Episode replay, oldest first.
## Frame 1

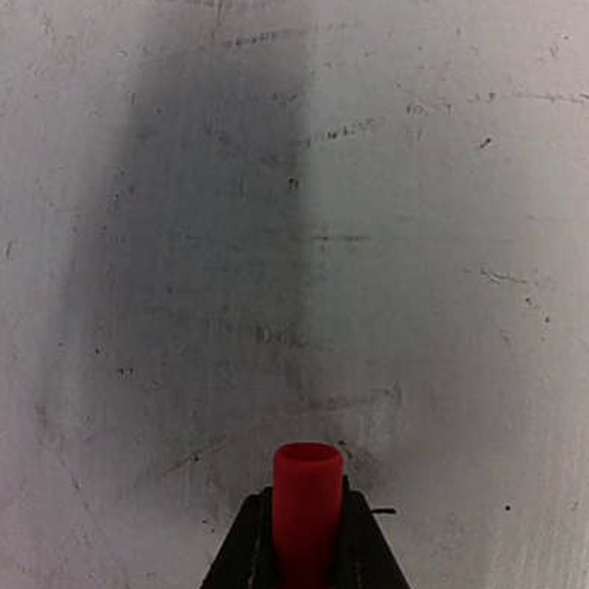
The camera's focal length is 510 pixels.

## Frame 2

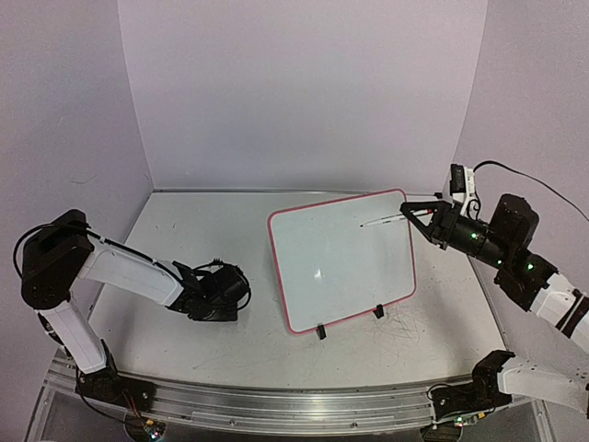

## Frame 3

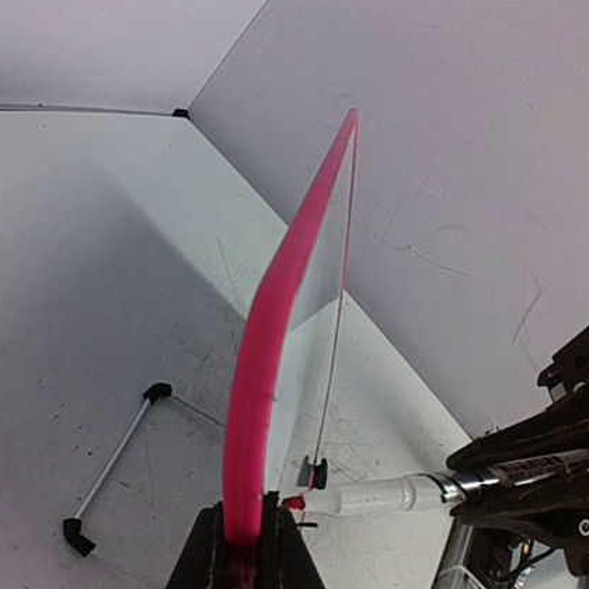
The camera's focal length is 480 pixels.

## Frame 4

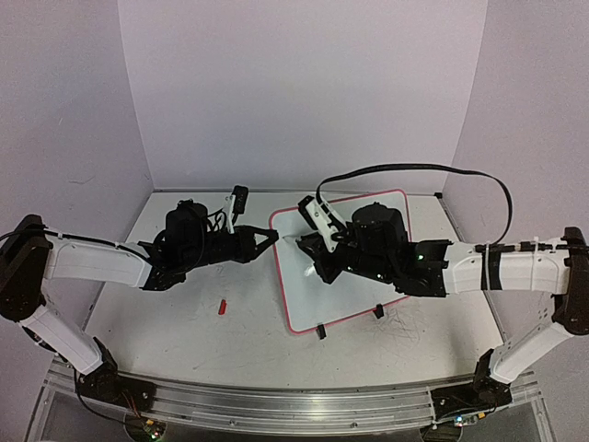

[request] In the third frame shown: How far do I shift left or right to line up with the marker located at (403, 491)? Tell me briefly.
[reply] Best guess: 38 mm right.
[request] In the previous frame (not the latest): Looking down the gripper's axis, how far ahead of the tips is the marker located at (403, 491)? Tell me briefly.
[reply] Roughly 11 mm.
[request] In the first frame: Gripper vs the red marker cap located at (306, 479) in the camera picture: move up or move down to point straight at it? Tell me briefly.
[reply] Move up in the image.
